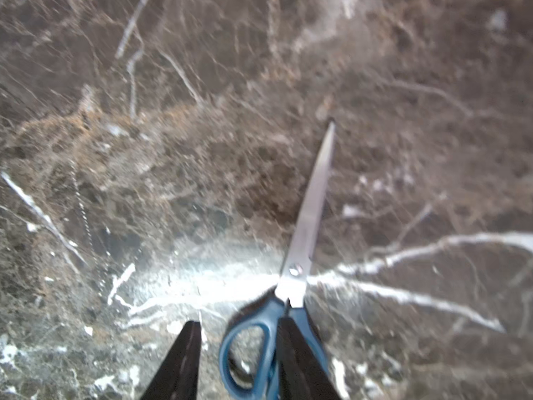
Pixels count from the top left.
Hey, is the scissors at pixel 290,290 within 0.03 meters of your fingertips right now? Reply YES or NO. NO
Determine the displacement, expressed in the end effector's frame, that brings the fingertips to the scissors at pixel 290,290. right by 0.033 meters, down by 0.023 meters and forward by 0.044 meters
